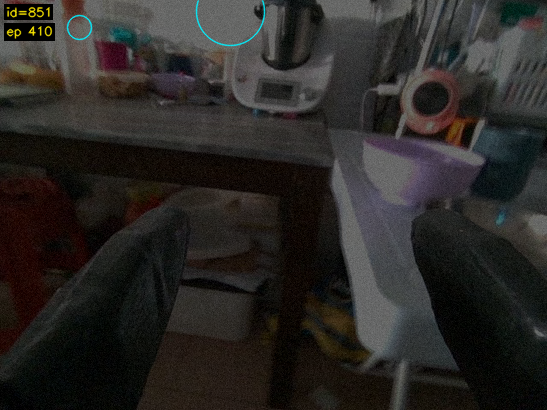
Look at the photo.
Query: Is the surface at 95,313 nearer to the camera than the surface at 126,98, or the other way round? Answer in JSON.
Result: {"value": "surface at 95,313"}
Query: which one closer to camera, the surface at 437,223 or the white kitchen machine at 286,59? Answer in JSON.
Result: {"value": "surface at 437,223"}
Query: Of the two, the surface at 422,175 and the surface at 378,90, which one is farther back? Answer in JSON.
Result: {"value": "surface at 378,90"}
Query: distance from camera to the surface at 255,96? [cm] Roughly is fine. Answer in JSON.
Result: {"value_cm": 96}
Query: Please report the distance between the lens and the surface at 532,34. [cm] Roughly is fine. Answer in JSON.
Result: {"value_cm": 80}
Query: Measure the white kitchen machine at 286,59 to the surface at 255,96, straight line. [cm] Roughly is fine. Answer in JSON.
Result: {"value_cm": 14}
